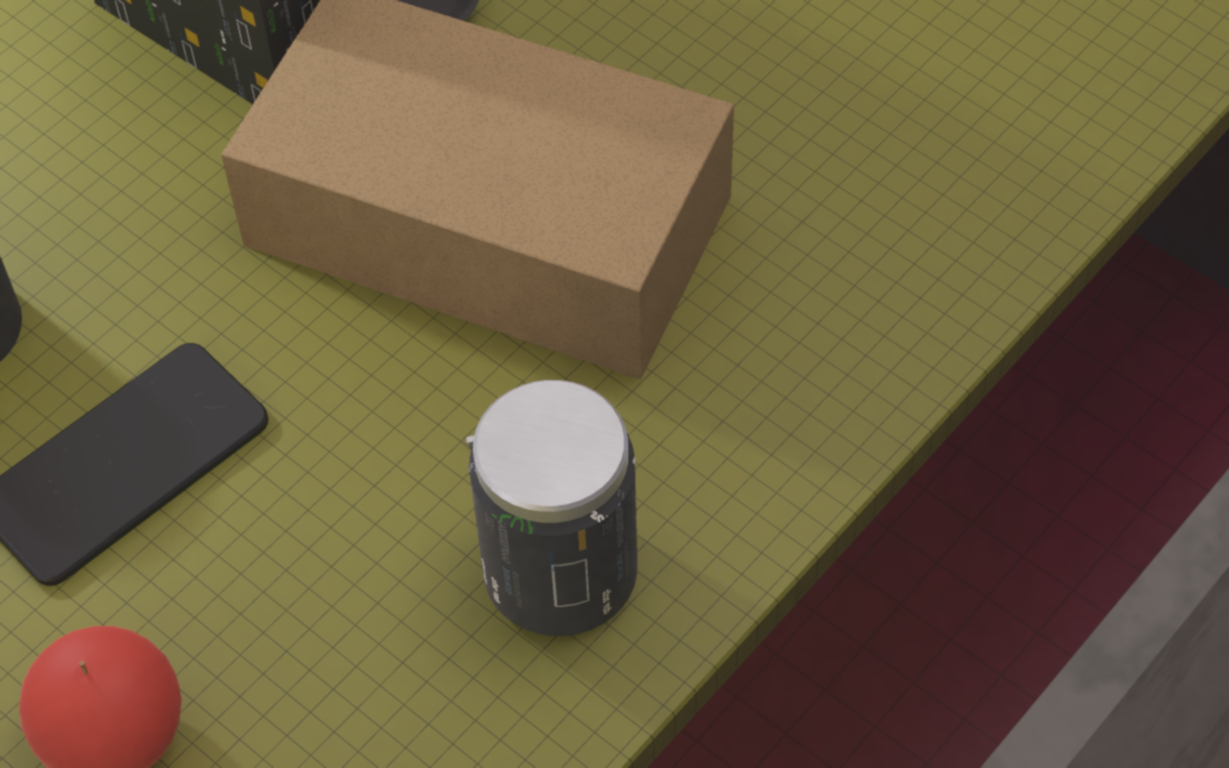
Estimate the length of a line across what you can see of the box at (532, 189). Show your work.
Physical size ≈ 27.1 cm
Endpoints: (259, 97), (704, 247)
Size in pixels = √((704 − 259)² + (247 − 97)²) = 470 px
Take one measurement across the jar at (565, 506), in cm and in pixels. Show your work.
Physical size ≈ 8.1 cm
Endpoints: (475, 518), (635, 497)
Size in pixels = √((635 − 475)² + (518 − 497)²) = 161 px
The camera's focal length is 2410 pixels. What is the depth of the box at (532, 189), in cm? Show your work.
Distance from the camera = focal length × physical size ÷ size in pixels = 2410 × 27.1 ÷ 470 = 139.0 cm
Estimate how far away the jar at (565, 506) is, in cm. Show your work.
Distance from the camera = focal length × physical size ÷ size in pixels = 2410 × 8.1 ÷ 161 = 121.2 cm
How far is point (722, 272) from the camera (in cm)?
141.7
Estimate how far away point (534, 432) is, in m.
1.200
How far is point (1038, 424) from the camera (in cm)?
212.8
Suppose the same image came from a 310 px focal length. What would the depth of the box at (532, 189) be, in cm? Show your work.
Distance from the camera = focal length × physical size ÷ size in pixels = 310 × 27.1 ÷ 470 = 17.9 cm
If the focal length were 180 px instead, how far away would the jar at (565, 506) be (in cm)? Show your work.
Distance from the camera = focal length × physical size ÷ size in pixels = 180 × 8.1 ÷ 161 = 9.1 cm
